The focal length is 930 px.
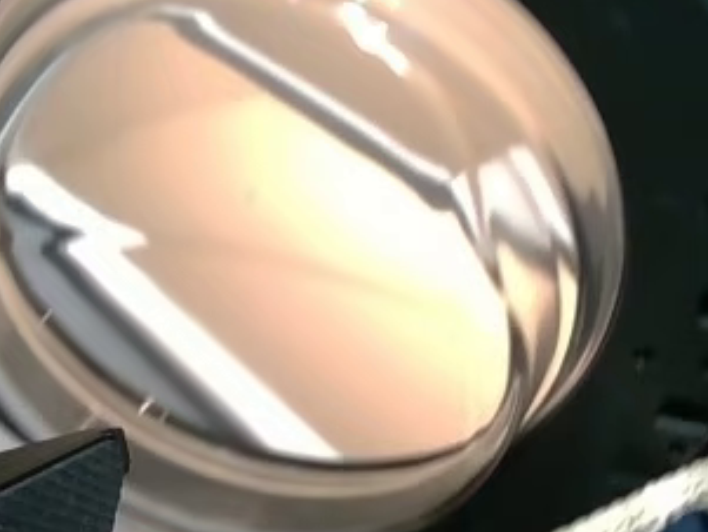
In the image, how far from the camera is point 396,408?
38.7cm

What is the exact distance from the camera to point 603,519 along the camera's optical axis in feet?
1.293

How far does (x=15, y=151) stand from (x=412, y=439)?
7.60 inches

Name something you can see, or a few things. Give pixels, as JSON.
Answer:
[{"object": "round glass door", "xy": [278, 201]}]

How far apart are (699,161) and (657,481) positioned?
0.180 metres

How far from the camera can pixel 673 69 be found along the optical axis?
0.334 meters

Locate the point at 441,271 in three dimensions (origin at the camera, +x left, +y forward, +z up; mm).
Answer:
(-34, 358, -3)

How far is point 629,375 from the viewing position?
41.5 centimetres

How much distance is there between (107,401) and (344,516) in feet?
0.394

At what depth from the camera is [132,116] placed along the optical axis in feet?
1.143

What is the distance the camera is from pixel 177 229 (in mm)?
368

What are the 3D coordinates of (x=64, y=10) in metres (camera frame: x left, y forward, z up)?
(0.102, 0.347, 0.090)

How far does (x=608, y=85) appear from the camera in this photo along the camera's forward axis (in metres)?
0.343

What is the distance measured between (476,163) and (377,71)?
48mm

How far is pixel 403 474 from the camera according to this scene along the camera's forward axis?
393 mm
